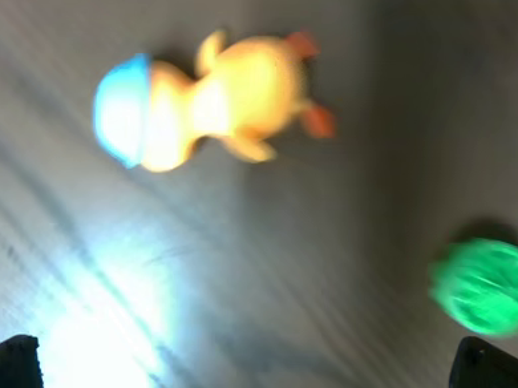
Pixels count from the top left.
- In a mirrored, selfie-style preview of this shot, which way from the ball at (488, 285) is the blue cap at (122, 109): left or right?
- right
- Imagine looking back at the camera from the far side of the scene. Would the blue cap at (122, 109) be on your right or left compared to the ball at (488, 285)?
- right
- Which side of the photo, bottom or top, should a crop start from so that the blue cap at (122, 109) disappears before the ball at (488, 285)?
- top
